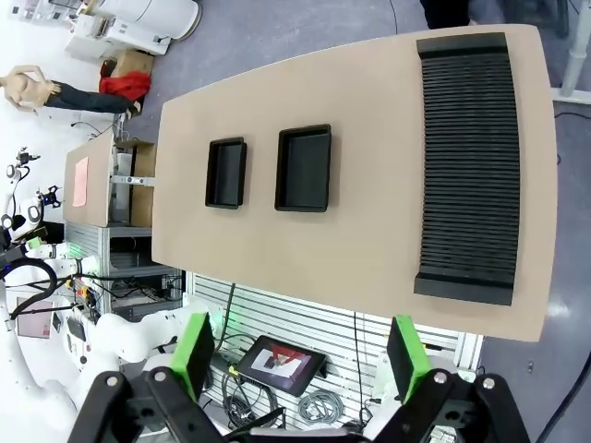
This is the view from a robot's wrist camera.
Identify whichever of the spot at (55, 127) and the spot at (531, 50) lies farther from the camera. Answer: The spot at (55, 127).
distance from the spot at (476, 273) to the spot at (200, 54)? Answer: 2.65 m.
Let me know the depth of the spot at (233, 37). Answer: 2.15 m.
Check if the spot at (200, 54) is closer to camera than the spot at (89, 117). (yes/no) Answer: Yes.
